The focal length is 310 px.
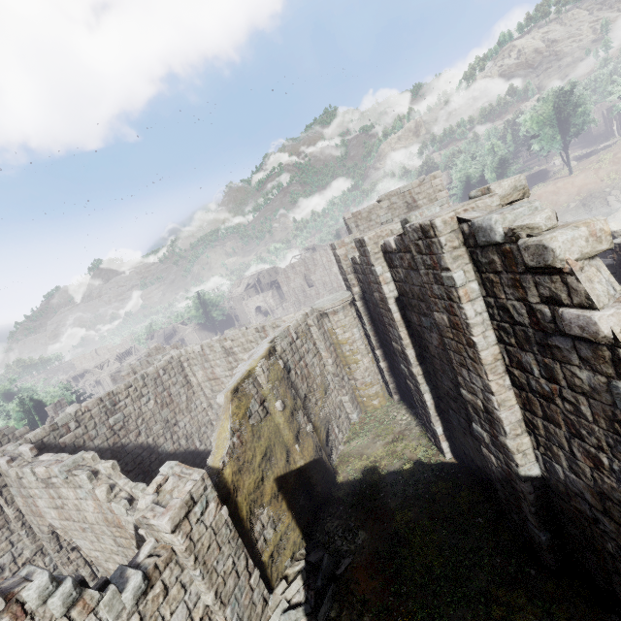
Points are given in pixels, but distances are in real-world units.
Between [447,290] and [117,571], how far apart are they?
8883 millimetres

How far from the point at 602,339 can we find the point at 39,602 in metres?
9.04

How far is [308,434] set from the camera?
39.7 feet

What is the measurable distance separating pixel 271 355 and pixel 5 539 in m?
11.8

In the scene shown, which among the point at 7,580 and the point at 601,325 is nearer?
the point at 601,325

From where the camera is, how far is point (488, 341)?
5.92 metres

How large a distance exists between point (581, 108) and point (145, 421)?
6528 cm

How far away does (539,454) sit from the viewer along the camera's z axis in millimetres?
6176

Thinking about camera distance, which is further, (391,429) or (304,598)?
(391,429)

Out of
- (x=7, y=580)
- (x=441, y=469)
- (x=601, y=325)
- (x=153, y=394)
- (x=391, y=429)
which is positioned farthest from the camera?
(x=153, y=394)

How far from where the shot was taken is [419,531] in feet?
29.6

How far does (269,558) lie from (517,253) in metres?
10.2

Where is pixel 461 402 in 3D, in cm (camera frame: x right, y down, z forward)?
(426, 259, 877)

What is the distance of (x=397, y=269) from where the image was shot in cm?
924

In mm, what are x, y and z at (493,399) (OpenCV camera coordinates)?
(3631, 1763, 6164)

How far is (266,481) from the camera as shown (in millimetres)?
9719

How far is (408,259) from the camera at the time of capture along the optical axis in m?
8.18

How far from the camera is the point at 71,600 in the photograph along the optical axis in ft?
17.3

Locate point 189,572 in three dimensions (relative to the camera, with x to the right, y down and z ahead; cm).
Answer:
(-274, 596, 705)

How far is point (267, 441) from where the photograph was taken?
10297 mm

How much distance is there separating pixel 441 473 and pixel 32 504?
1437 centimetres

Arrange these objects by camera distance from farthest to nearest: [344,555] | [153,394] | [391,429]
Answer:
[153,394], [391,429], [344,555]

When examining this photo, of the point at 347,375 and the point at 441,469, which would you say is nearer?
the point at 441,469
